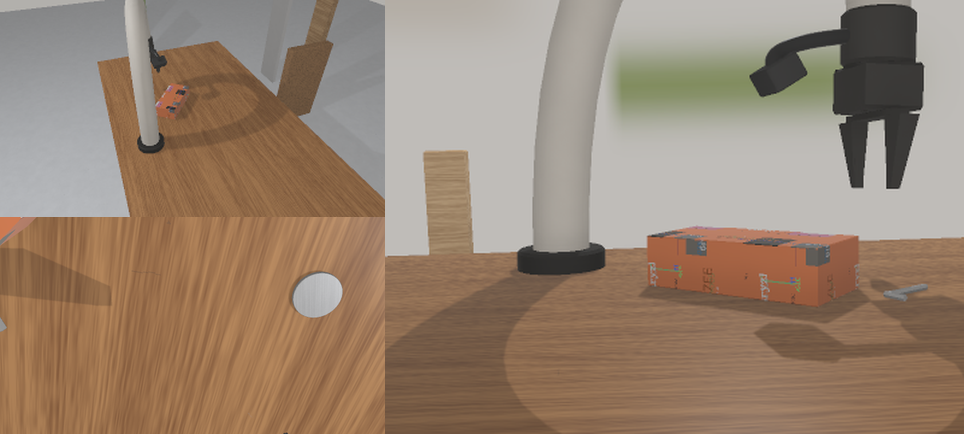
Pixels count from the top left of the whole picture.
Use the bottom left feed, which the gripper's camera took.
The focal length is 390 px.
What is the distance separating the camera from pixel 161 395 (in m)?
0.209

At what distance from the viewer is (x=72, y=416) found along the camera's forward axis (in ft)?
0.702

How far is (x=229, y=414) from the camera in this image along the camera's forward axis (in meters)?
0.216

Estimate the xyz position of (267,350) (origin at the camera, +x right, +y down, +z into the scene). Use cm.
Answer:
(3.7, 1.3, 19.8)

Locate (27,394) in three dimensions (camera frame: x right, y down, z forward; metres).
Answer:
(-0.090, 0.038, 0.206)

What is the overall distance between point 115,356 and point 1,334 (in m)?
0.058

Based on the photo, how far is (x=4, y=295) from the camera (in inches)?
7.07

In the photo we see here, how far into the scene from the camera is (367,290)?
186mm

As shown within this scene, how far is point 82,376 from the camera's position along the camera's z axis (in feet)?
0.662

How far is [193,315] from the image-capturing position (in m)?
0.188

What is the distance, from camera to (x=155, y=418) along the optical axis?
216 millimetres

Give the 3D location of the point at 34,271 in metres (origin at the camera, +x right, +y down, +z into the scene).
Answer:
(-0.072, -0.025, 0.175)

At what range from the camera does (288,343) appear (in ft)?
0.646
